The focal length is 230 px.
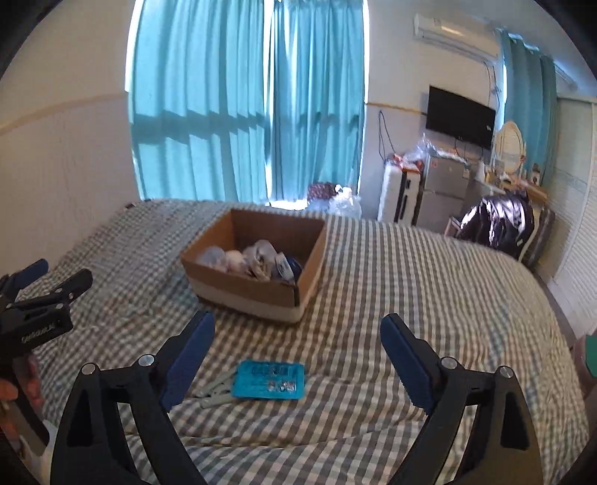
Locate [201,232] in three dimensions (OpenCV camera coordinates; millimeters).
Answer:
(-257, -47, 577)

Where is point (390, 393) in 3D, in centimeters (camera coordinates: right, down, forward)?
(12.5, 19.4, 25.2)

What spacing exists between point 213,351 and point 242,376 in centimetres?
7.8

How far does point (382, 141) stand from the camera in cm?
184.3

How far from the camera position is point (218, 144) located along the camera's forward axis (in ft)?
4.359

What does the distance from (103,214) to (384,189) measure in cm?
192.1

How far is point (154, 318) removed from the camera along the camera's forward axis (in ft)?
1.224

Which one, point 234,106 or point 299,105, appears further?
point 299,105

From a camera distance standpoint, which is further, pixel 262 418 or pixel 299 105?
pixel 299 105

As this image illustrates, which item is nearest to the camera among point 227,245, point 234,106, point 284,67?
point 227,245

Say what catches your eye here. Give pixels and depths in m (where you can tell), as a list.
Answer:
- bed stand teal curtains (243, 111): 1.523 m
- small fridge (443, 194): 1.558 m
- brown cardboard box (261, 295): 0.338 m
- dark jacket (496, 224)

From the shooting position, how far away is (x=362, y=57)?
1516 mm

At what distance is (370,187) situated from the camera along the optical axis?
2092 millimetres

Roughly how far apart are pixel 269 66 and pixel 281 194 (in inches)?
55.20

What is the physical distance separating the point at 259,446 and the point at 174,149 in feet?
4.184

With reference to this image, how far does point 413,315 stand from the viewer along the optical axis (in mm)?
361

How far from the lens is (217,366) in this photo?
0.313 metres

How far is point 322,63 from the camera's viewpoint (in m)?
1.649
